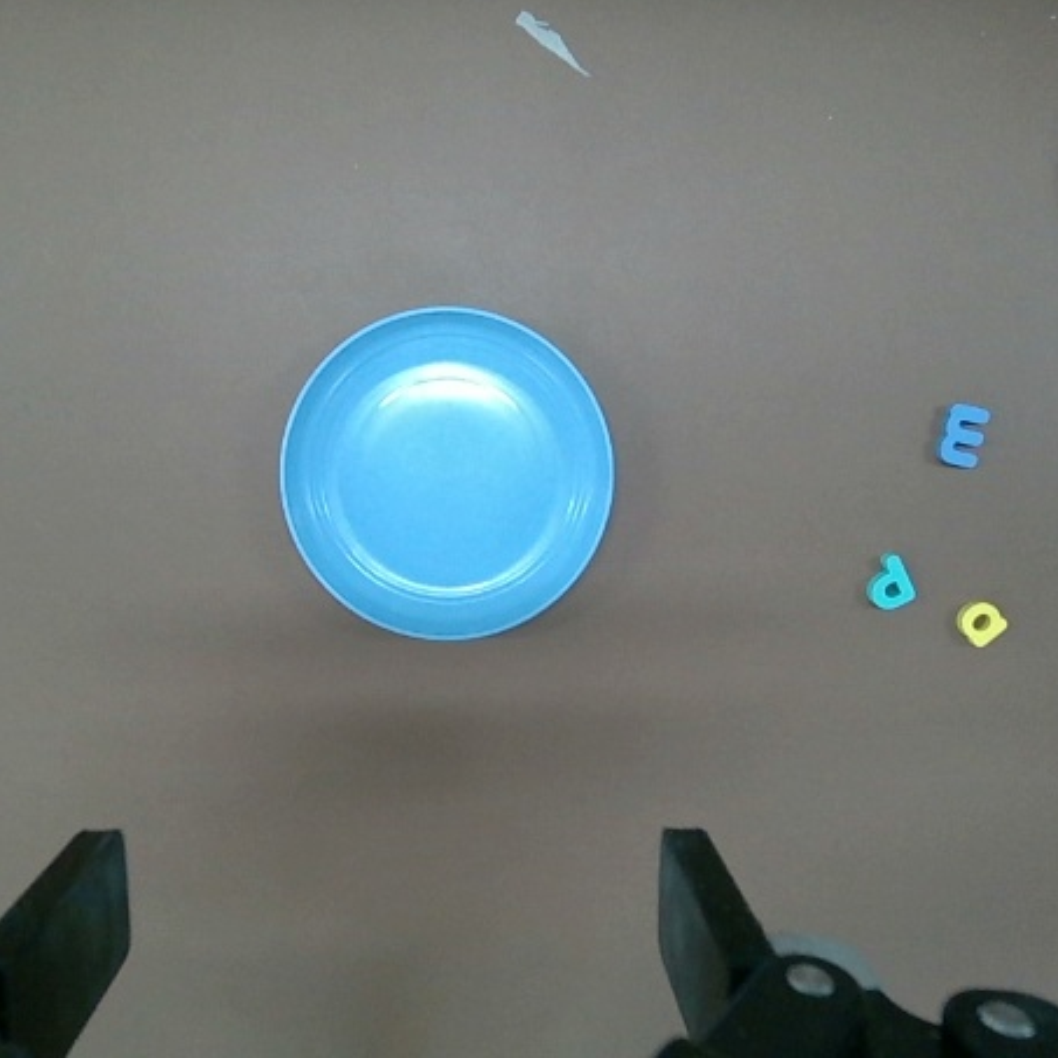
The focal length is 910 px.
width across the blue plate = 0.20 m
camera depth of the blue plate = 0.55 m
